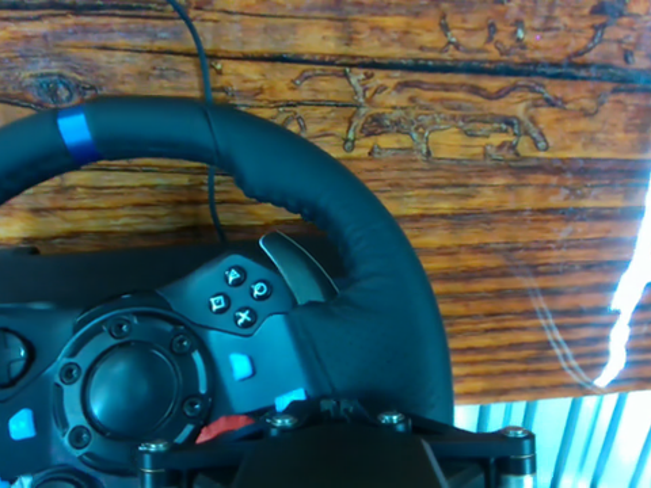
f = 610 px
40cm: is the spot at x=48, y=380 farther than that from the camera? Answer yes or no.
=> no
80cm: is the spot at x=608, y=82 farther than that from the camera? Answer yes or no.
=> no
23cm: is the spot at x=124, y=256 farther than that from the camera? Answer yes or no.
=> yes
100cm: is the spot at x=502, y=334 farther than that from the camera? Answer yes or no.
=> no
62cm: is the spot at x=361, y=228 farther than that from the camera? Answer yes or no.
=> no
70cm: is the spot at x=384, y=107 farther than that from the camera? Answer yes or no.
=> no
